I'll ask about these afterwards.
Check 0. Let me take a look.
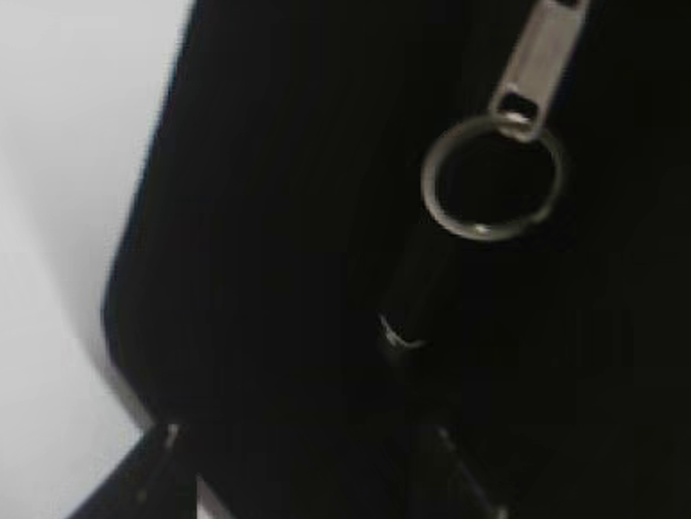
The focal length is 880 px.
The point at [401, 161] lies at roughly 6.0 in from the camera.
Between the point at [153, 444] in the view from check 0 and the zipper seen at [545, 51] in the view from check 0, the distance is 3.3 in.
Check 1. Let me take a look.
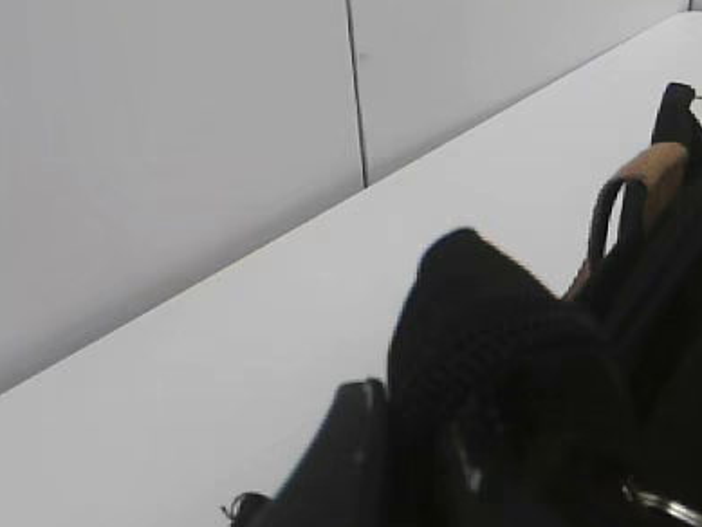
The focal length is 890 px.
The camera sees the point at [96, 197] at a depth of 18.8 in.
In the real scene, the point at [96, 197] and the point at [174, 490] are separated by 6.3 in, point to point.
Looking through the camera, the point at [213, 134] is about 19.9 in away.
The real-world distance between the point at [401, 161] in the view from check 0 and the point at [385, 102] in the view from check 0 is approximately 0.4 in.
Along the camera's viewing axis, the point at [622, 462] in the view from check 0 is 5.2 in out.
